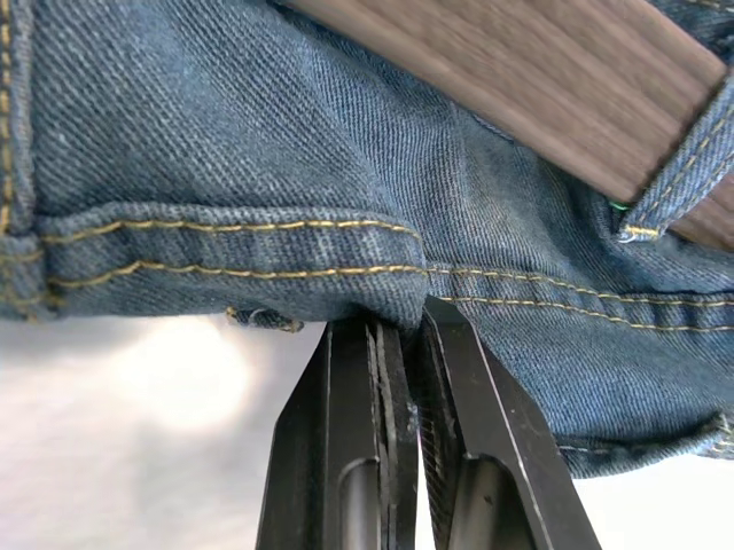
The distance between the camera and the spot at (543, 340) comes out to 108 millimetres.
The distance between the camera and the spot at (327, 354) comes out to 67 millimetres.
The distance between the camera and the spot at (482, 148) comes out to 114 millimetres.
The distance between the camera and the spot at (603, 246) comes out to 115 millimetres.
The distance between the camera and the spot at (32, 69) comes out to 61 millimetres.
